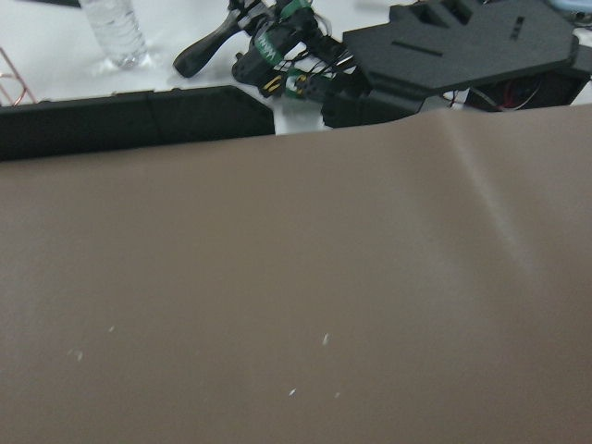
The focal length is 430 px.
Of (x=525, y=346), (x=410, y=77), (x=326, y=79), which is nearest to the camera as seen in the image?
(x=525, y=346)

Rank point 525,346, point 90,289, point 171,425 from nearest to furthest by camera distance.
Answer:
point 171,425 → point 525,346 → point 90,289

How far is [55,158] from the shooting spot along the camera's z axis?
399 millimetres

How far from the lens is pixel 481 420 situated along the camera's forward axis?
0.260 metres

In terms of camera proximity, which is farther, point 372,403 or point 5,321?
point 5,321

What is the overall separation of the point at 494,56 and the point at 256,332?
367 mm

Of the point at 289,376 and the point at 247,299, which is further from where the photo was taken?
the point at 247,299

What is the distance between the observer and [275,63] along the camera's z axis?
506mm

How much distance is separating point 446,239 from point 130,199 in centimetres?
26.2

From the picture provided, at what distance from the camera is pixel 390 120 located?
0.430 m

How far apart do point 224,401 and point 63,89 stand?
1.791 ft

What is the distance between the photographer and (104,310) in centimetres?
30.8

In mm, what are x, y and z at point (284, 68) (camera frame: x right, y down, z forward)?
(-15, -192, 531)

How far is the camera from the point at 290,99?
0.568 meters

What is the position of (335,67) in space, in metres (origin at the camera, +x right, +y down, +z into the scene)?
(0.045, -0.183, 0.501)

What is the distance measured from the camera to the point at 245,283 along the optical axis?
31.8cm

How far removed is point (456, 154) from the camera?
0.389 meters

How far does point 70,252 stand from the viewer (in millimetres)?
338

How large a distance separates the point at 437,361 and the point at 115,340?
21.7 cm

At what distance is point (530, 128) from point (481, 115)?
0.151 feet

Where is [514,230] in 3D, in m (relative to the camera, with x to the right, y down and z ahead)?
(0.173, 0.005, 0.340)

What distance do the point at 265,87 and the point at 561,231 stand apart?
1.207ft

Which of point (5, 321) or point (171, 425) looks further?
point (5, 321)
